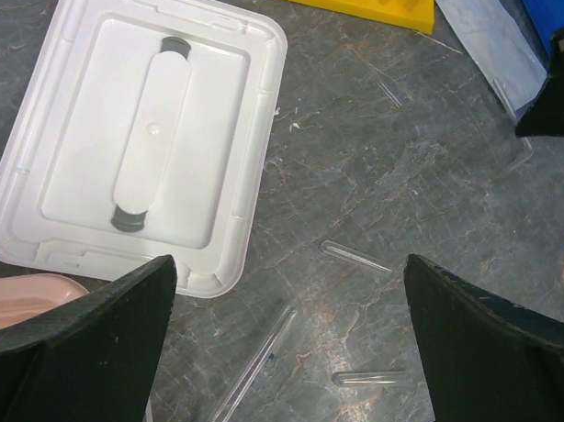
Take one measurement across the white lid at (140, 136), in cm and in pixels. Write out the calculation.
Physical size ≈ 22.2 cm
Edges: (19, 112), (263, 161)
Apparent size = √((263 − 19)² + (161 − 112)²) = 249 px
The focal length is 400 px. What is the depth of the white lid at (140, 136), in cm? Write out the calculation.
Depth = focal length × physical size / apparent size = 400 × 22.2 / 249 = 35.7 cm
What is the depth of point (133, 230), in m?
0.357
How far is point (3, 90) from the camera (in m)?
0.357
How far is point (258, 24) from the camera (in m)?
0.413
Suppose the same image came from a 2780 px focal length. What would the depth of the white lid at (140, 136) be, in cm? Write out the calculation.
Depth = focal length × physical size / apparent size = 2780 × 22.2 / 249 = 247.9 cm
